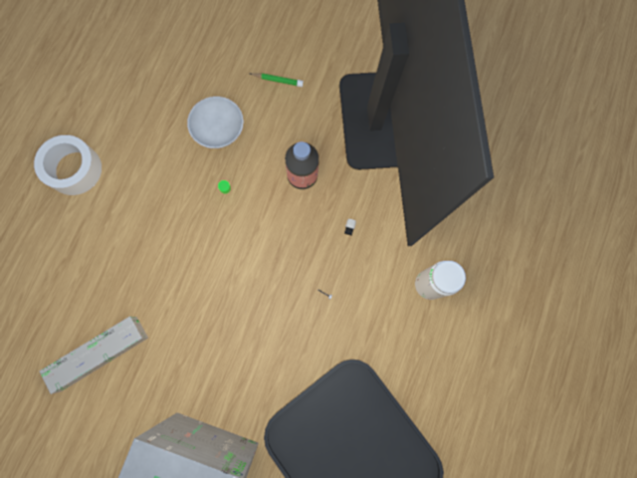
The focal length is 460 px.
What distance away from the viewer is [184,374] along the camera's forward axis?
86.9 centimetres

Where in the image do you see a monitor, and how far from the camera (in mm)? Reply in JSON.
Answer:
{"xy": [422, 112], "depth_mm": 663}

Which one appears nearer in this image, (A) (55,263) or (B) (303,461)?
(B) (303,461)

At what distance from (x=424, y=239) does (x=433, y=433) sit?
372 millimetres

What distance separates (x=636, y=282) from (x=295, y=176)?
0.721m

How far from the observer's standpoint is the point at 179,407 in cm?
85.7

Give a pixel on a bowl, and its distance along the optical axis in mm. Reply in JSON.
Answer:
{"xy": [215, 122], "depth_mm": 970}

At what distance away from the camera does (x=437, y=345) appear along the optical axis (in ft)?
2.926

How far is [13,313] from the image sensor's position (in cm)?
88.4

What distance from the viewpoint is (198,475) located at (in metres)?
0.633

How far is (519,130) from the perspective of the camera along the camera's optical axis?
3.242 ft

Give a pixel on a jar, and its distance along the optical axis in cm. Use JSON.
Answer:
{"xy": [440, 280], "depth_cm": 78.3}

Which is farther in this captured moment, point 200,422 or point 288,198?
point 288,198

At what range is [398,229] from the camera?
937 millimetres

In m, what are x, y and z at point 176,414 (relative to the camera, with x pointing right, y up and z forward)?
(-0.259, -0.321, 0.837)

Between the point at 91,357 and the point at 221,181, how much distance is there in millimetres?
408

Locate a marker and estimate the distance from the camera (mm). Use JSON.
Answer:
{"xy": [279, 79], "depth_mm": 985}

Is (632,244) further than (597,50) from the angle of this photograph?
No

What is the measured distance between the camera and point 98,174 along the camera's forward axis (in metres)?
0.935

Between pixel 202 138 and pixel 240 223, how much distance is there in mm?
198

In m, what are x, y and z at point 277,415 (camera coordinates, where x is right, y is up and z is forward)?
(-0.076, -0.325, 0.843)
